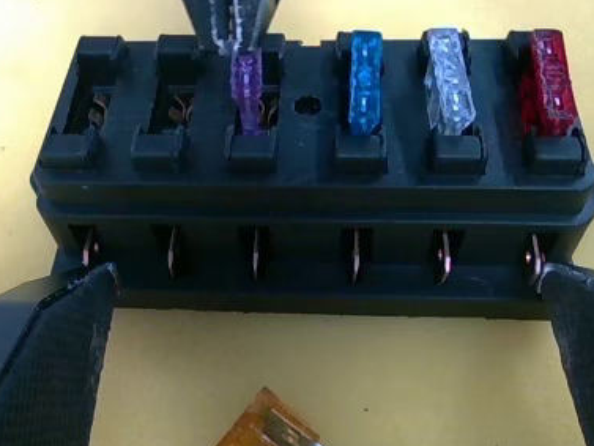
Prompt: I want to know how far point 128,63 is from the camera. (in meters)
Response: 0.11 meters

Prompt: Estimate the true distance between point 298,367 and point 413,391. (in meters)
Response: 0.02 meters

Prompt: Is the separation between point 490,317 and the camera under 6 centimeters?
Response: no

